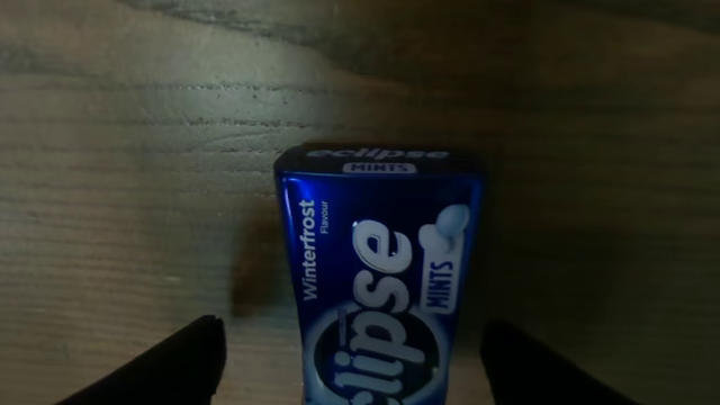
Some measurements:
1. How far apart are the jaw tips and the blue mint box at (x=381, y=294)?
0.028m
